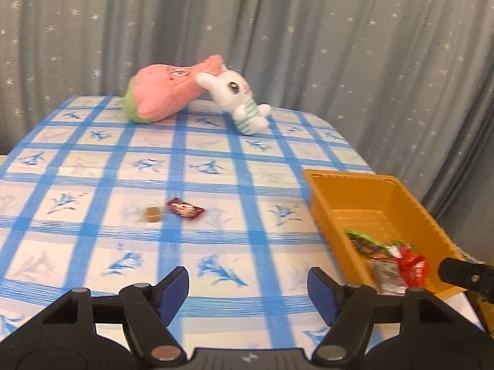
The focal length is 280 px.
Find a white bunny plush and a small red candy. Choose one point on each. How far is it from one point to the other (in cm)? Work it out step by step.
White bunny plush: at (230, 91), depth ≈ 56.9 cm
Small red candy: at (179, 207), depth ≈ 40.1 cm
Gap across the image ≈ 25.2 cm
Depth gap = 56.9 - 40.1 = 16.8 cm
Straight-line distance = √(gap across the image² + depth gap²) = √(25.2² + 16.8²) = 30.3 cm
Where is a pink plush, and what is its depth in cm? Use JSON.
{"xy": [158, 91], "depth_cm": 54.7}
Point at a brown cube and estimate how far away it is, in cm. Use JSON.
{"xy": [152, 214], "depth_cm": 38.4}
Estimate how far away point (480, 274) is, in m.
0.15
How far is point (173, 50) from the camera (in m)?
0.79
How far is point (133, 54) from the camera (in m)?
0.72
